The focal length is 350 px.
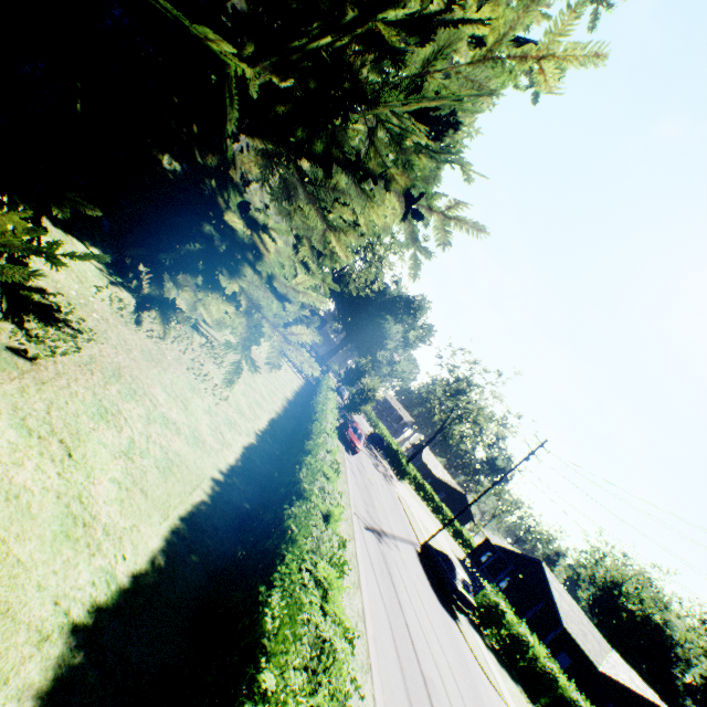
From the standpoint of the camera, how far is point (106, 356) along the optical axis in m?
7.42

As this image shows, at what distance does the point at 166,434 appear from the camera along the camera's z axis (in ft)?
24.0

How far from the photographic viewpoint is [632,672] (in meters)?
29.7

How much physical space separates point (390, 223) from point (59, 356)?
6098 millimetres

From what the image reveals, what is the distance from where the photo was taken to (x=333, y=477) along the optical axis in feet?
29.6

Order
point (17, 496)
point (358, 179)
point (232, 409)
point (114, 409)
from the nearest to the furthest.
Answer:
point (17, 496) < point (358, 179) < point (114, 409) < point (232, 409)

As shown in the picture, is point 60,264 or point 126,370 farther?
point 126,370

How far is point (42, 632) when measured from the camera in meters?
3.29

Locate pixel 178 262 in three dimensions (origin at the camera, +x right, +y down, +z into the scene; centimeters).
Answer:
(-256, -133, 517)

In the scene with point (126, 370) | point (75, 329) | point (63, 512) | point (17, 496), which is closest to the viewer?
point (17, 496)

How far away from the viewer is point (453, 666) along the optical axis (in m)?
12.9

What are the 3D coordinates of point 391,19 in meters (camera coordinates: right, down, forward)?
(0.35, -3.05, 3.23)

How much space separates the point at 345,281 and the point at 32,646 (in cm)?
6342

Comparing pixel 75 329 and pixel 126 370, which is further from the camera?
pixel 126 370

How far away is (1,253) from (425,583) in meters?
20.9

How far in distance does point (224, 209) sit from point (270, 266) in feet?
3.36

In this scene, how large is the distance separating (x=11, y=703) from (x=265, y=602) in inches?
80.9

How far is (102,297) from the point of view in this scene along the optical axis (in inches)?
359

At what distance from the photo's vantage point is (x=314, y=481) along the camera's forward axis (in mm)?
7574

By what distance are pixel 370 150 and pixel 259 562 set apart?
5.87m

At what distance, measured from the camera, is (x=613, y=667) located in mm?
28156

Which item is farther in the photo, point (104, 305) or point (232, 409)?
point (232, 409)

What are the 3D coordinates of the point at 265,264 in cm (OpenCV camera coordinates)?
(-125, -126, 502)
